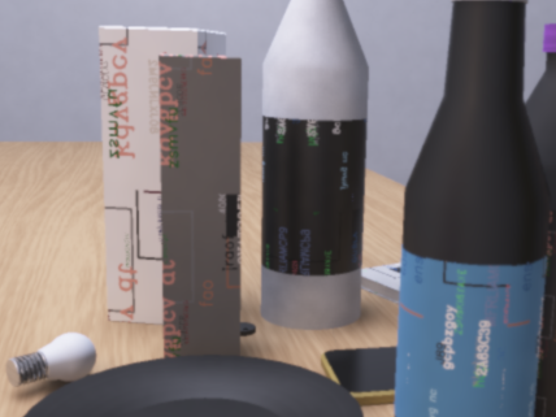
Query: I'd like the distance from the camera to the bulb @ x=53, y=361.
Result: ~455 mm.
Query: Need to know the nearer one: the bottle @ x=473, y=270 or pixel x=304, y=209.
Result: The bottle @ x=473, y=270.
Query: How much extra depth does pixel x=183, y=279 have over pixel x=469, y=13?
Result: ~192 mm.
Query: What depth does the camera see pixel x=407, y=330 at?
Result: ~315 mm.
Query: So which is further, pixel x=541, y=265 or pixel x=177, y=260?
Result: Pixel x=177, y=260.
Query: i need the depth for pixel x=353, y=126
Result: ~542 mm.
Query: Say how far the bulb @ x=53, y=361 is from the bottle @ x=473, y=270.
Result: ~266 mm.
Query: What is the Euclidean distance between pixel x=304, y=209 and pixel x=541, y=265?
Result: ~258 mm.
